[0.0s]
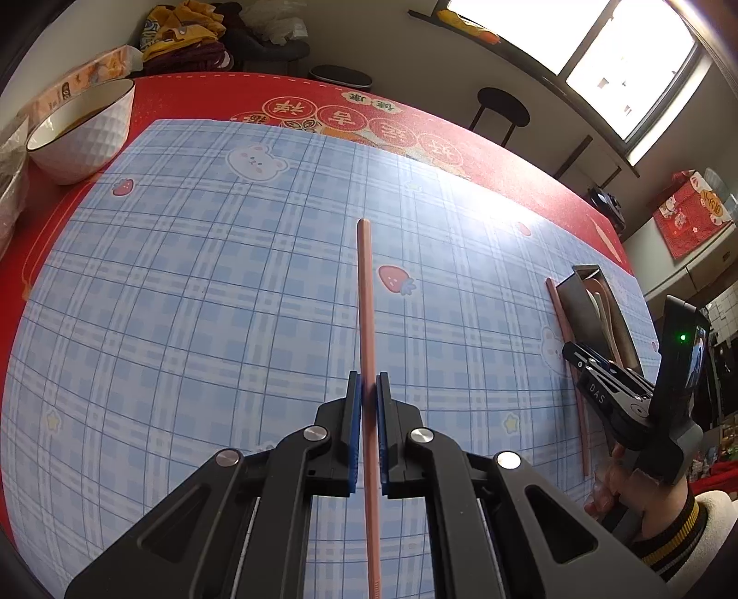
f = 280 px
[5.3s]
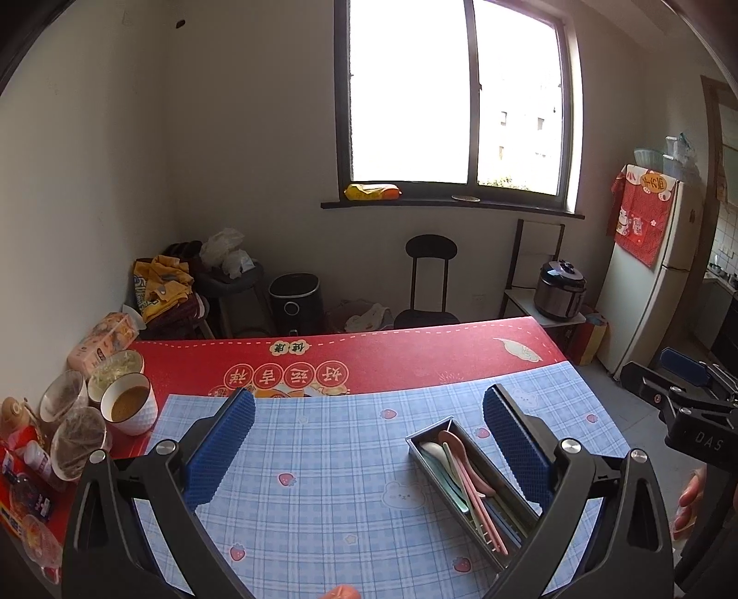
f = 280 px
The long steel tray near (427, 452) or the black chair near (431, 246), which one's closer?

the long steel tray

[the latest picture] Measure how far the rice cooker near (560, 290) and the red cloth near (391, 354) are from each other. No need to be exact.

approximately 104 cm

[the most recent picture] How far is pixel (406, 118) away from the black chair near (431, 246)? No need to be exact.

approximately 67 cm

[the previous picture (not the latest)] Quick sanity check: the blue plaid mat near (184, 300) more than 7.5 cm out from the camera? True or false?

true

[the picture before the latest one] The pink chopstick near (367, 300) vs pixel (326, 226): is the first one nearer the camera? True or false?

true

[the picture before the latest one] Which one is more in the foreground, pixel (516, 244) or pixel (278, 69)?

pixel (516, 244)

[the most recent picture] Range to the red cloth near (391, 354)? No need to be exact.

approximately 66 cm

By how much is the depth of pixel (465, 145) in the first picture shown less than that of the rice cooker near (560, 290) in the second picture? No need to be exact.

76 cm

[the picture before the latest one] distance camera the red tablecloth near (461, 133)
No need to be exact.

approximately 42 cm

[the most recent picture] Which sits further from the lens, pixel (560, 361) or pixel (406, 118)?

pixel (406, 118)

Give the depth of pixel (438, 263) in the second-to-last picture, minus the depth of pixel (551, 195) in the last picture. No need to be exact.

-117 cm

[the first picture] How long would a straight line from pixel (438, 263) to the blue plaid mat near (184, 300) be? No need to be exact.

approximately 20 cm

